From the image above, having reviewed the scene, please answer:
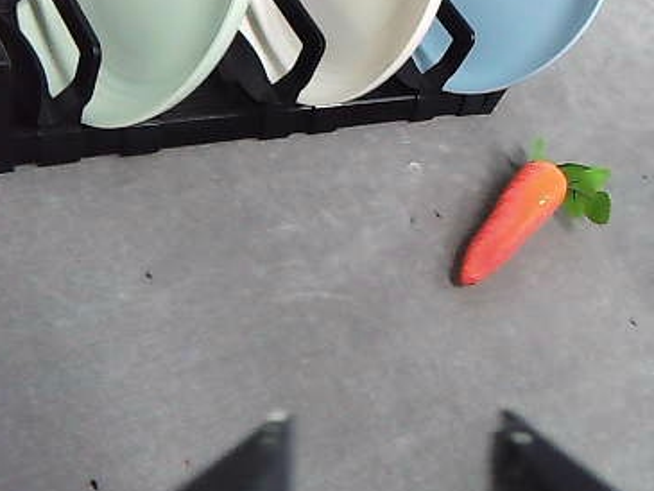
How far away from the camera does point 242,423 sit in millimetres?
418

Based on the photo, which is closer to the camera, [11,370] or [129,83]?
[11,370]

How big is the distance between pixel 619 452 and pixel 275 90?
0.326 m

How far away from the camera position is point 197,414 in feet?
1.355

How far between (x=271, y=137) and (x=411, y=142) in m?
0.119

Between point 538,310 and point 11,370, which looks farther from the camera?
point 538,310

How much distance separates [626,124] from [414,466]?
1.535 ft

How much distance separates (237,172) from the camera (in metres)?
0.532

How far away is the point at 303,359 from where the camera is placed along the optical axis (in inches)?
17.96

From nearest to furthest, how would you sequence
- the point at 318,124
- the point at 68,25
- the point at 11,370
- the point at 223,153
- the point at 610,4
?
the point at 11,370 → the point at 68,25 → the point at 223,153 → the point at 318,124 → the point at 610,4

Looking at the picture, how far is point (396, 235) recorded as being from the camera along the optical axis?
55.0cm

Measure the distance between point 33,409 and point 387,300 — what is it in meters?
0.216

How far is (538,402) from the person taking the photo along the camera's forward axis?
1.645 feet

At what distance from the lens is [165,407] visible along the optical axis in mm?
409

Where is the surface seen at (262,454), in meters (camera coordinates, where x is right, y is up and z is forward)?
(-0.009, -0.029, 0.113)

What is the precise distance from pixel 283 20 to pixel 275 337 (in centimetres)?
23.1

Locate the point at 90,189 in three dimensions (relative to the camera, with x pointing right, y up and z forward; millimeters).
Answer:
(-134, 32, 480)

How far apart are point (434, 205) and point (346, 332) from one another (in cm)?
14.9

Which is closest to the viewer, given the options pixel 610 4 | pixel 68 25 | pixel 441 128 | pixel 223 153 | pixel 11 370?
pixel 11 370

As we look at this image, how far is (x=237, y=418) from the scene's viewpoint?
419mm

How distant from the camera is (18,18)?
50.7 centimetres

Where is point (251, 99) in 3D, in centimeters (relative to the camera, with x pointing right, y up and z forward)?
(-5.0, 9.8, 55.8)
